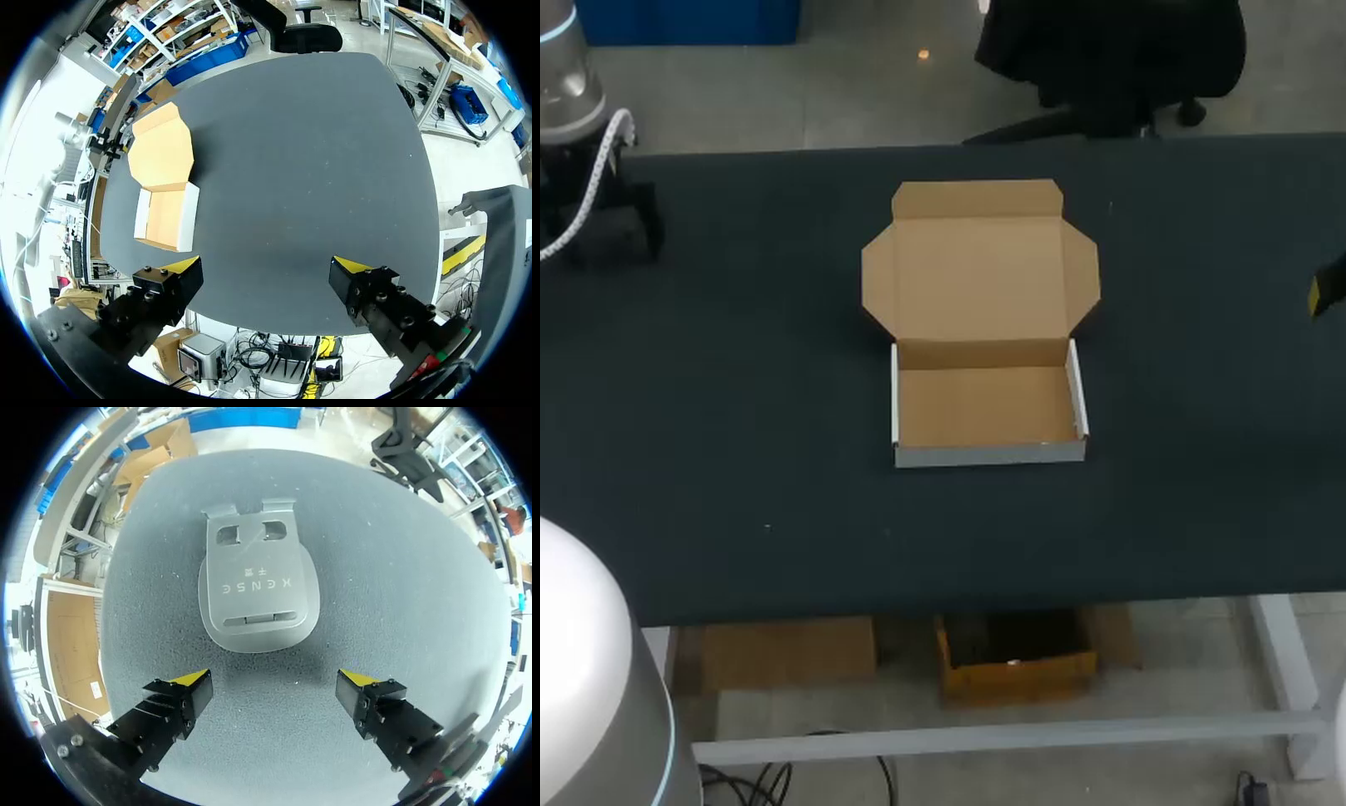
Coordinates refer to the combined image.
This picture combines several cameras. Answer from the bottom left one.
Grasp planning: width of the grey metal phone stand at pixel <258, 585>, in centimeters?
Roughly 8.6 centimeters.
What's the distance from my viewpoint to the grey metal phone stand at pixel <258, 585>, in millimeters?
Roughly 100 millimeters.
